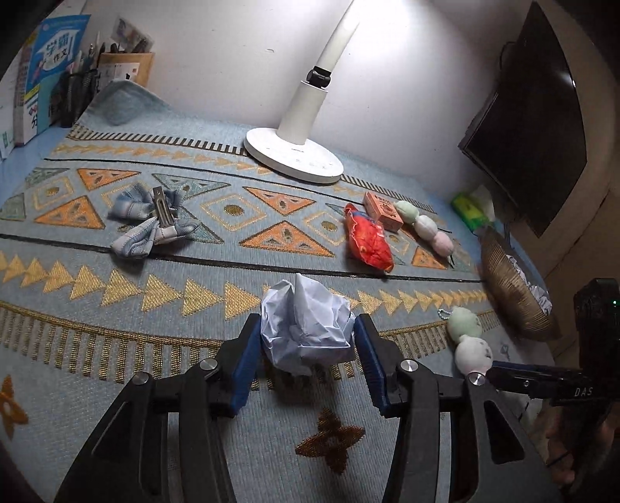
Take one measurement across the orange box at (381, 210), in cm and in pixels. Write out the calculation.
Actual span ≈ 6.5 cm
Endpoints: (363, 196), (402, 226)
Apparent span = sqrt((402 - 363)^2 + (226 - 196)^2) = 49 px
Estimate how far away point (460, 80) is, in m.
0.33
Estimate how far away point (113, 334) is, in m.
0.09
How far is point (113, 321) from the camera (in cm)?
9.7
